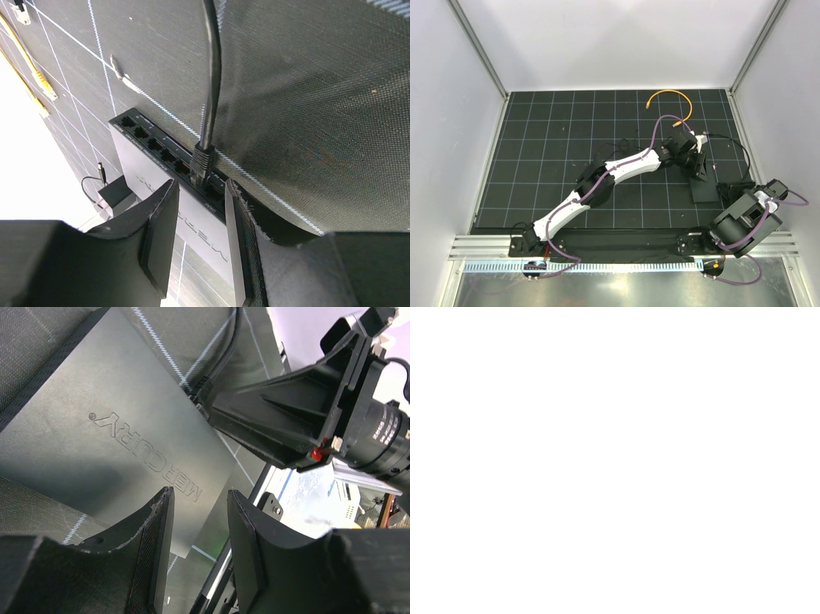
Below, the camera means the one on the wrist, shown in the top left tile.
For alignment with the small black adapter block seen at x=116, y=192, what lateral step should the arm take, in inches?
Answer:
Approximately 4.8 in to the left.
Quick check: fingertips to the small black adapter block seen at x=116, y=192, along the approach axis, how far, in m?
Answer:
That'd be 0.097 m.
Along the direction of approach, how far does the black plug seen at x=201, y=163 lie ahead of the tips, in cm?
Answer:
1.0 cm more.
